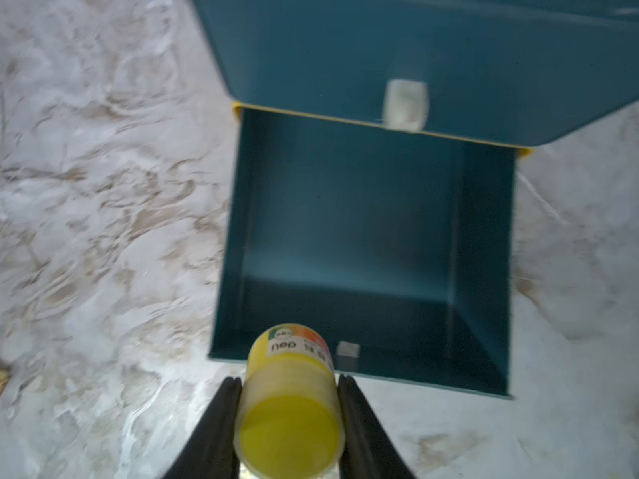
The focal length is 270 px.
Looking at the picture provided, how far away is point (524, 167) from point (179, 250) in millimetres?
311

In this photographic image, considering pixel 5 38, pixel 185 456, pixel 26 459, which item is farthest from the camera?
pixel 5 38

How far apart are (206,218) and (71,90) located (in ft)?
0.574

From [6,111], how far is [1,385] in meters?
0.228

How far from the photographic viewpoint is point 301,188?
235 mm

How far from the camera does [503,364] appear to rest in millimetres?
182

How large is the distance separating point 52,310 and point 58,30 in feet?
0.814

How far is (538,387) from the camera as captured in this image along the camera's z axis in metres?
0.240

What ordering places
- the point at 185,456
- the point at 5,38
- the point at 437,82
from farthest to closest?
the point at 5,38
the point at 437,82
the point at 185,456

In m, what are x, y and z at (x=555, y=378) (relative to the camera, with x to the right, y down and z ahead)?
(0.190, 0.105, 0.242)

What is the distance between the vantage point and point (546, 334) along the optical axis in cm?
24.5

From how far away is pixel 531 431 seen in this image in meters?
0.236

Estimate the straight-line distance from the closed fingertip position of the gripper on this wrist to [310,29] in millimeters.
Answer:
131

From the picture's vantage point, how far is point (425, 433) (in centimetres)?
22.8

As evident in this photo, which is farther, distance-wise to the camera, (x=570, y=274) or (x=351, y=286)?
(x=570, y=274)

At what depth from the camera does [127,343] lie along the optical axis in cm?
21.1

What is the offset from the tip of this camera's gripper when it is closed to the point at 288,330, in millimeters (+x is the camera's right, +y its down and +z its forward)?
(-1, -20, 0)

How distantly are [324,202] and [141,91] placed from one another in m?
0.197

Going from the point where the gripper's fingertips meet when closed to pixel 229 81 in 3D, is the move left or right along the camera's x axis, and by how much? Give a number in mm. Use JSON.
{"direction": "left", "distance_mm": 39}

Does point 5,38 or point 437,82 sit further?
point 5,38

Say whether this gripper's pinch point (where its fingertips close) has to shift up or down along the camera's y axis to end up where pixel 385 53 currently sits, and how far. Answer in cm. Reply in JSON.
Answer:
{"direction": "up", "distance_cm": 12.2}

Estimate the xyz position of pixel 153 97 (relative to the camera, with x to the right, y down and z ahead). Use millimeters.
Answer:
(-155, -124, 233)

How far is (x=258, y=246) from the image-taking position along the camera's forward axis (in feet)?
0.745

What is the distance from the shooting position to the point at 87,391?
204 millimetres

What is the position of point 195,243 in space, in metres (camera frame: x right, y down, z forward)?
(-0.110, 0.003, 0.224)

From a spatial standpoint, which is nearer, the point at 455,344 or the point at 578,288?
the point at 455,344

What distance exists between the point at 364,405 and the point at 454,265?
189 millimetres
